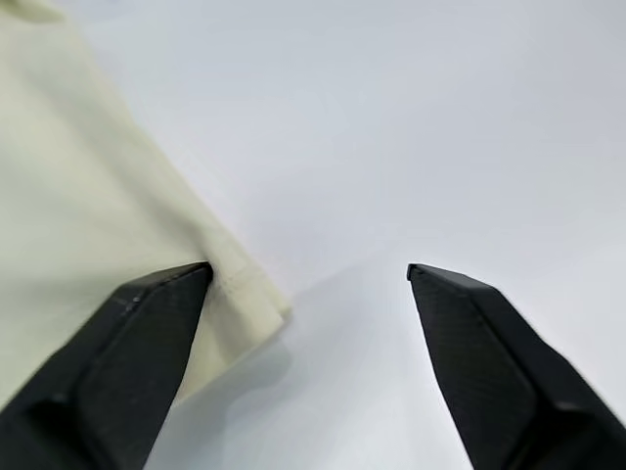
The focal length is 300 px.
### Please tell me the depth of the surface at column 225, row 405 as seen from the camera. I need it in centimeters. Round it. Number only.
10

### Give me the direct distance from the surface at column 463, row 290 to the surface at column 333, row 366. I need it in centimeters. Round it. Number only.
6

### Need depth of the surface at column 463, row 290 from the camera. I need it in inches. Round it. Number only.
3

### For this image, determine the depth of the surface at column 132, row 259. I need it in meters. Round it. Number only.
0.10

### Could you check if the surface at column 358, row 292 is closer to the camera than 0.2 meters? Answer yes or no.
yes

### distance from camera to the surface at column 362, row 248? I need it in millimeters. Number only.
125

